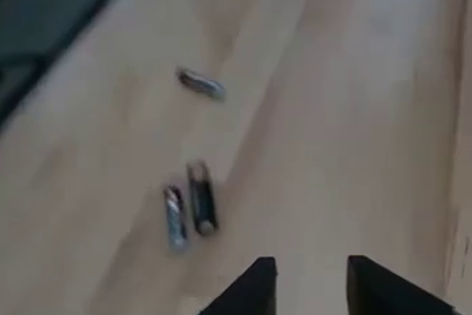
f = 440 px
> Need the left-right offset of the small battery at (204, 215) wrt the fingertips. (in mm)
46 millimetres to the left.
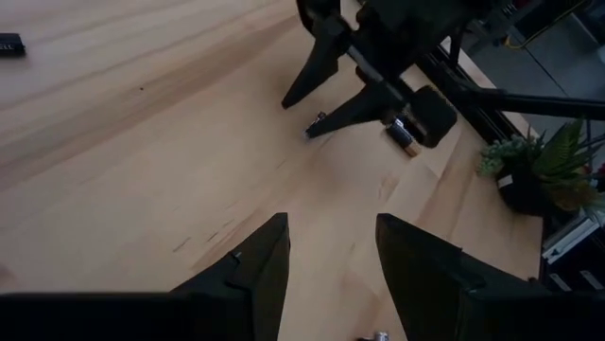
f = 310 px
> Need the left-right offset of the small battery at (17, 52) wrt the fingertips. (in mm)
209 millimetres to the left.
